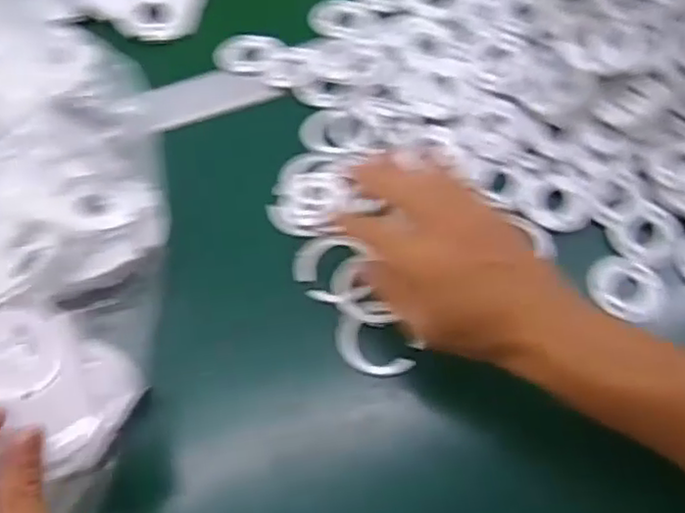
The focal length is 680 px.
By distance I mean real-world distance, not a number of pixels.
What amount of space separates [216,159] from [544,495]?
0.323 meters

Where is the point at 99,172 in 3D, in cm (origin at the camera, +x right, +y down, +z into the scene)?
(-16.3, -5.6, 45.8)

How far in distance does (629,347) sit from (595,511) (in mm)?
136

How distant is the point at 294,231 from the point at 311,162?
0.058m

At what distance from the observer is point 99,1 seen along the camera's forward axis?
577 mm

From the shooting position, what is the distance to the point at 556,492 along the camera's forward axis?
43.2 cm

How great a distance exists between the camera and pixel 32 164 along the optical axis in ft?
1.406

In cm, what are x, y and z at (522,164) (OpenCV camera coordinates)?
(13.3, -6.7, 50.4)

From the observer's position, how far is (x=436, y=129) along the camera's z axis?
0.503m

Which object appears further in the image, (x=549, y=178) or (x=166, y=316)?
(x=549, y=178)

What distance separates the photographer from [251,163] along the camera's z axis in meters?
0.503

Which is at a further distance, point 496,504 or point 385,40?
point 385,40

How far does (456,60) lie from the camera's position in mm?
514

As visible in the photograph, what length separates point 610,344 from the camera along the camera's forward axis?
360mm

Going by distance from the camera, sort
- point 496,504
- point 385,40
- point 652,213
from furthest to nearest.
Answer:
point 385,40 → point 652,213 → point 496,504

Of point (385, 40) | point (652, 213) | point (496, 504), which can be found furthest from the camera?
point (385, 40)

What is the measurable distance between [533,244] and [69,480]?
0.335 m

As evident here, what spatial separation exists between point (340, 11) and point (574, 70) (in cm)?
20.9

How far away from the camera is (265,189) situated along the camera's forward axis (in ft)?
1.636

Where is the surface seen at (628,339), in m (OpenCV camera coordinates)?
(0.153, 0.045, 0.363)

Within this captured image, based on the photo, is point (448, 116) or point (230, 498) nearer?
point (230, 498)

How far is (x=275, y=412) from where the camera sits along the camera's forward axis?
45.0cm

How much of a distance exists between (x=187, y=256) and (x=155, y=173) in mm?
65
